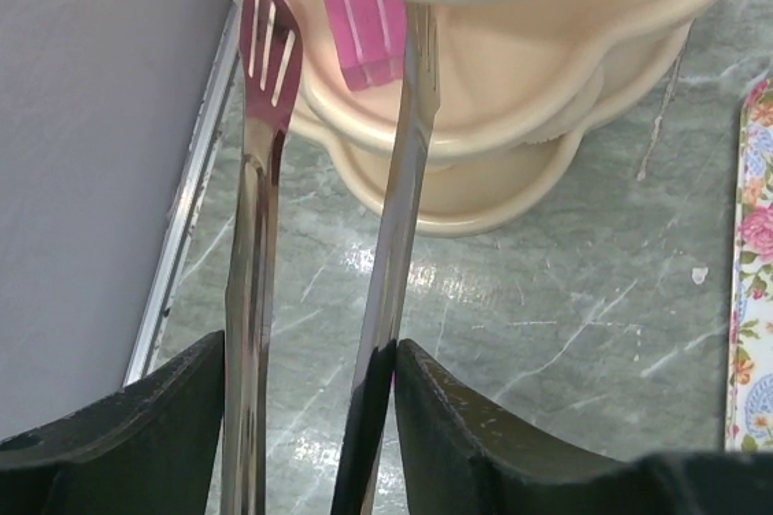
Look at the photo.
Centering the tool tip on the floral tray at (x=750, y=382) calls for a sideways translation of 0.246 m to the right.
